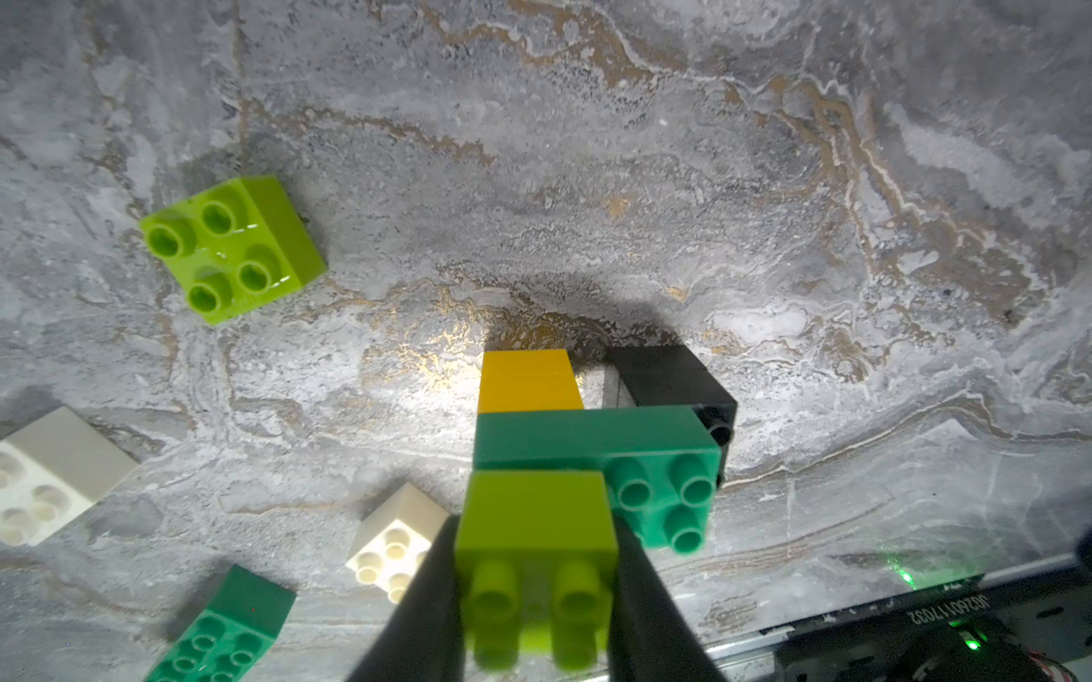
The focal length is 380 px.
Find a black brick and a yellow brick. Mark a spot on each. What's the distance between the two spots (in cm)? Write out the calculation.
Black brick: at (667, 374), depth ≈ 13.1 cm
Yellow brick: at (526, 381), depth ≈ 12.0 cm
Offset across the image ≈ 4.8 cm
Depth offset = 13.1 − 12.0 = 1.1 cm
Distance = √(offset across the image² + depth offset²) = √(4.8² + 1.1²) = 4.9 cm
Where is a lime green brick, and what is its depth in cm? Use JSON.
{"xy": [536, 531], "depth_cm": 7.1}
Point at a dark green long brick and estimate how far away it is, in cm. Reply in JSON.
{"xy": [651, 468], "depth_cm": 8.8}
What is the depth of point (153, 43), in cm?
10.6
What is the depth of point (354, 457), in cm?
15.8
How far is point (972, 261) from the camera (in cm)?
14.3
